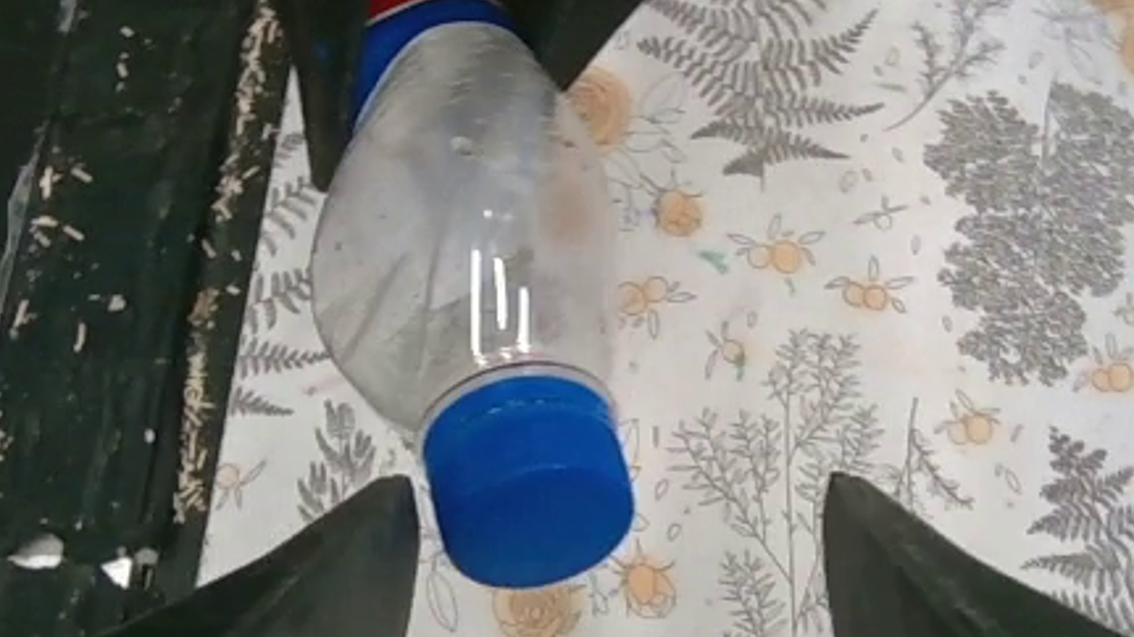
Prompt: Give me the width of the blue cap, please. A rough figure will do.
Response: 1 inch

Prompt: Distance of the bottle near (467,230) from the lens?
A) 14 inches
B) 29 inches
C) 6 inches
D) 3 inches
Response: C

Prompt: how far apart the blue cap near (532,493) and the bottle near (467,230)
A) 1 inch
B) 2 inches
Response: B

